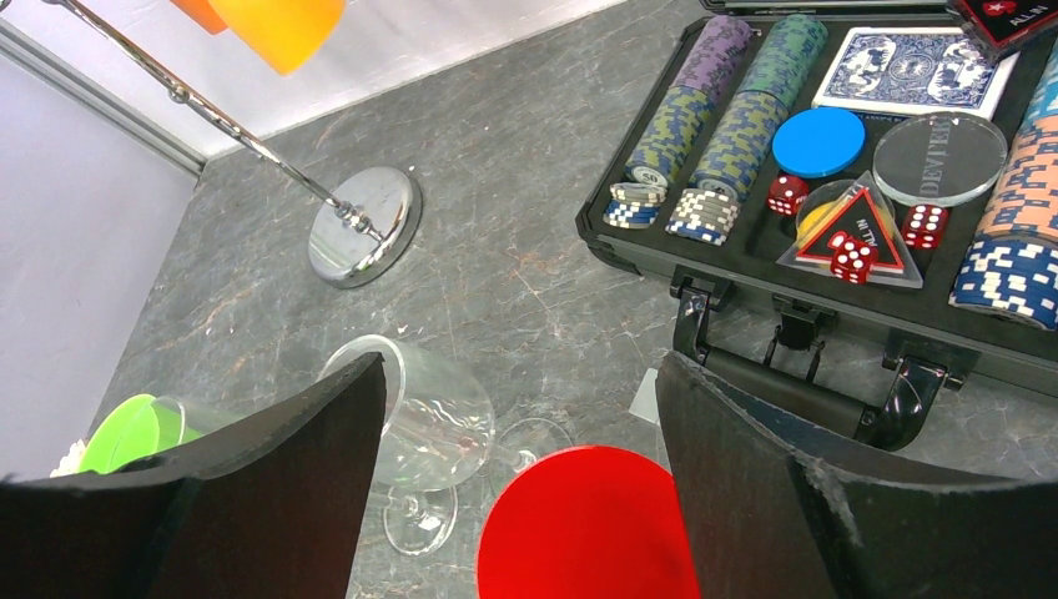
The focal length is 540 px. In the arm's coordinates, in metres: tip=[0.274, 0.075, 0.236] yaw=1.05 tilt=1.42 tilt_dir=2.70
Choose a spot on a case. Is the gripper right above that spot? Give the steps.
Case: at (946, 342)
Where the gripper would land: (696, 494)
Gap right in the picture ≈ 0.137 m
Gap up in the picture ≈ 0.049 m
Picture right, in the arm's axes = (cos(yaw), sin(yaw)) = (cos(1.05), sin(1.05)) = (0.498, 0.867)
Picture up, in the arm's axes = (-sin(yaw), cos(yaw)) = (-0.867, 0.498)
Move = gap right × picture right + gap up × picture up = 0.137 × (0.498, 0.867) + 0.049 × (-0.867, 0.498) = (0.026, 0.143) m
New position = tip + move = (0.274, 0.075) + (0.026, 0.143) = (0.300, 0.218) m
Distance to move = √(0.026² + 0.143²) = 0.145 m
Lined up (within 0.02 m)? 0.145 ≥ 0.02, so no
